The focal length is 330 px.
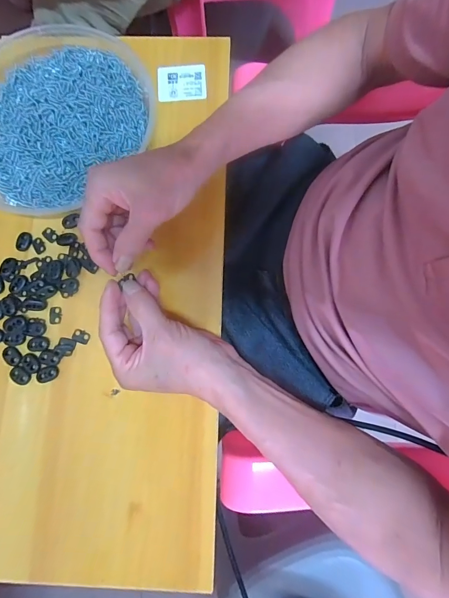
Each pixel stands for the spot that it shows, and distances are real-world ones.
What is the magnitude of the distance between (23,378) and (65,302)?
0.275ft

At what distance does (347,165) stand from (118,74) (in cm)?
27.9

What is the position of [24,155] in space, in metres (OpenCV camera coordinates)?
(-0.218, -0.161, 0.345)

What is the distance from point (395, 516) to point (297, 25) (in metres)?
0.95

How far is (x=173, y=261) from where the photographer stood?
1.221ft

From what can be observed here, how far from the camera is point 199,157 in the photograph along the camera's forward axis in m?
0.27

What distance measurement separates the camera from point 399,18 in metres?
0.24

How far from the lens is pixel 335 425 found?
30.9 cm

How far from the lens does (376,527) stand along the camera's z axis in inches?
10.97

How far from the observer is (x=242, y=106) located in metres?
0.28

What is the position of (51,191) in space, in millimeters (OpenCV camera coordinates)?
(-188, -122, 349)

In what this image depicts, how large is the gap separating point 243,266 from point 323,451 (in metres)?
0.21

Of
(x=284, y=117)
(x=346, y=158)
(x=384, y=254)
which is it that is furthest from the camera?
(x=346, y=158)

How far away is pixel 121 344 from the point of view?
0.29m

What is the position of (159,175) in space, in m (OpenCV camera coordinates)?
(-0.053, -0.105, 0.259)

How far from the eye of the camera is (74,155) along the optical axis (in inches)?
13.83

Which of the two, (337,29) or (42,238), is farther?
(42,238)

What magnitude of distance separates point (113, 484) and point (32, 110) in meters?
0.39

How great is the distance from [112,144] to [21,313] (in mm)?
209

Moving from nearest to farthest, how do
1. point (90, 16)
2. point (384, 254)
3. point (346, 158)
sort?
point (384, 254), point (346, 158), point (90, 16)

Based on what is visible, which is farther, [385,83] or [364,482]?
[385,83]

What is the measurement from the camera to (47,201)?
35.0 cm

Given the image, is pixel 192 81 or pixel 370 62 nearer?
pixel 370 62
